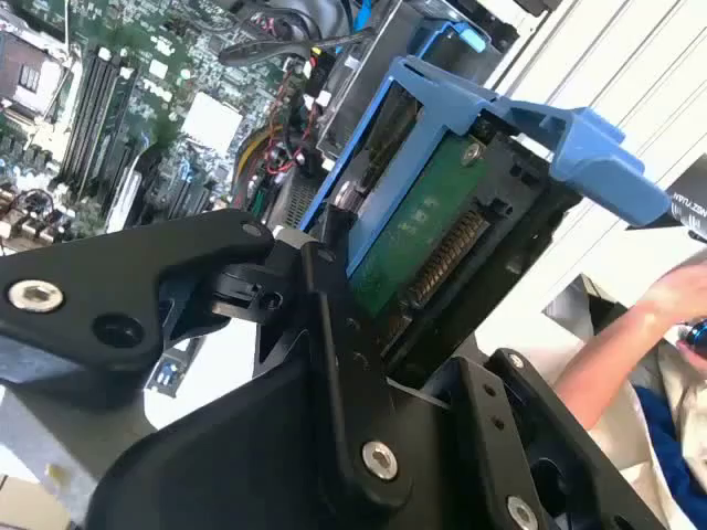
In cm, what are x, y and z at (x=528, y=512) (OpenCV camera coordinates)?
(2.9, 4.1, 7.1)

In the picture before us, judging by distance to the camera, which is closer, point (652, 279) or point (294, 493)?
point (294, 493)

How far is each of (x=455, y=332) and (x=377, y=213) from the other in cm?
4.5

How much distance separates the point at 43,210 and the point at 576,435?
1.702 ft

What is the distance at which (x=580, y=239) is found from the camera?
0.502 metres

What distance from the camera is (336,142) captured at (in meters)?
0.304

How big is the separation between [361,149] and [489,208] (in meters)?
0.099

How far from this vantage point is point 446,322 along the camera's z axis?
4.10 inches

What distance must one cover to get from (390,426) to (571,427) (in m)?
0.054

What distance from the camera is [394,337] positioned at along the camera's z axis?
0.109 metres

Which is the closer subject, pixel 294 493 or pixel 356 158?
pixel 294 493

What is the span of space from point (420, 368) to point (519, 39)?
0.219m

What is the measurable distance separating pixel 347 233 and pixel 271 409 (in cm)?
8.1

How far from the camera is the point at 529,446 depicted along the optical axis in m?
0.104

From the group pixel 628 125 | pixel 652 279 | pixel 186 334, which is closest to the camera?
pixel 186 334

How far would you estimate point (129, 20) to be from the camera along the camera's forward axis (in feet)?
1.207

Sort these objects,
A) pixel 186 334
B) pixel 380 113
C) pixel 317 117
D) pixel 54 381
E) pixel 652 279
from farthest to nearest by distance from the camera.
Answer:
pixel 652 279 → pixel 317 117 → pixel 380 113 → pixel 186 334 → pixel 54 381

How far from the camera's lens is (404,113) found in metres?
0.159

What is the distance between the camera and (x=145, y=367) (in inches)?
2.55

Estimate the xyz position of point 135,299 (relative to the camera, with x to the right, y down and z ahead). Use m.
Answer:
(-0.036, 0.006, 0.072)

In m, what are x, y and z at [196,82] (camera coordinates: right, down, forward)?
(-0.141, -0.164, 0.393)

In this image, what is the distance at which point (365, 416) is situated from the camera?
0.231 ft

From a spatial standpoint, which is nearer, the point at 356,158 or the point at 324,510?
the point at 324,510
